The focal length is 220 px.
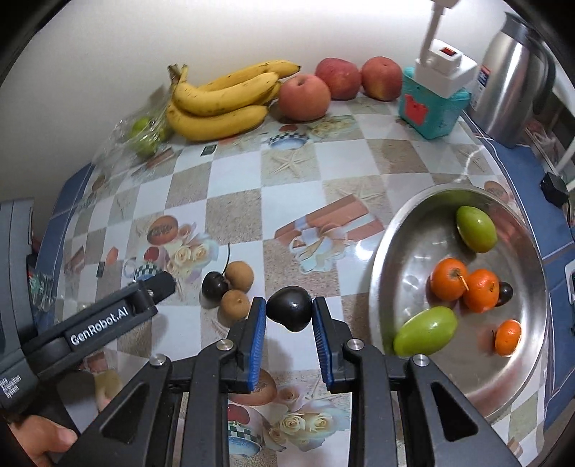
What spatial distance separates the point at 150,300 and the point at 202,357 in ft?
0.161

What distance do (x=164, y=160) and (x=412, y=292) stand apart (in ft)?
1.245

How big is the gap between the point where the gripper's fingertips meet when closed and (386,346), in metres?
0.083

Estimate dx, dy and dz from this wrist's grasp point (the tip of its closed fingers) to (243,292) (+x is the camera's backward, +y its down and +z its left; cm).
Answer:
(-5.6, 0.2, 3.8)

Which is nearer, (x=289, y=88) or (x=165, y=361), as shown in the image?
(x=165, y=361)

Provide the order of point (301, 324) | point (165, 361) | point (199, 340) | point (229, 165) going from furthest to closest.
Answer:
point (229, 165) → point (199, 340) → point (301, 324) → point (165, 361)

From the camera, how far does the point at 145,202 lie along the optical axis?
10.51 inches

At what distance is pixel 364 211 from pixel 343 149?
3.49 inches

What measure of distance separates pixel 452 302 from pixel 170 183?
1.199 ft

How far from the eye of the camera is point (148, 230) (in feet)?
0.813

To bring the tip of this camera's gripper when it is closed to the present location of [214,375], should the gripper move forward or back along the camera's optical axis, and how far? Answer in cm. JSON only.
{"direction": "back", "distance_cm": 7.1}

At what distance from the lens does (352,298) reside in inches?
7.11

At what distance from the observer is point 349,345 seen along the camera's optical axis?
7.5cm

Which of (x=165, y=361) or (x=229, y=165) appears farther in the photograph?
(x=229, y=165)

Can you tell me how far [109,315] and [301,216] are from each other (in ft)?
0.600

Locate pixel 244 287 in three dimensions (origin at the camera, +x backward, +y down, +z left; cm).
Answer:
(-18.7, 3.5, 3.6)

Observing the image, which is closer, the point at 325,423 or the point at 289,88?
the point at 325,423

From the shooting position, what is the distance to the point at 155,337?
194mm

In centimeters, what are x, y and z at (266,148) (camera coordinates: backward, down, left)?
(-25.9, -12.5, 2.5)

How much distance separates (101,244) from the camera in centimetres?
25.9

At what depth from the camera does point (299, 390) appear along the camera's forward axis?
0.157 m

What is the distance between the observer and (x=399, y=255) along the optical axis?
6.87 inches

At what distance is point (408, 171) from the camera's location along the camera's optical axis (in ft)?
0.710

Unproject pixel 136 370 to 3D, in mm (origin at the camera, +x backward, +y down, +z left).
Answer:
(-180, 142, 173)

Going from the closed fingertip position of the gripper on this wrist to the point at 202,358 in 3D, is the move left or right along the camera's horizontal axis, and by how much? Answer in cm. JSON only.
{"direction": "left", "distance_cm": 3.1}

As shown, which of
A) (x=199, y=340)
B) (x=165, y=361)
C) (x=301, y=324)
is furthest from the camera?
(x=199, y=340)

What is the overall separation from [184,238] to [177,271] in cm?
3.9
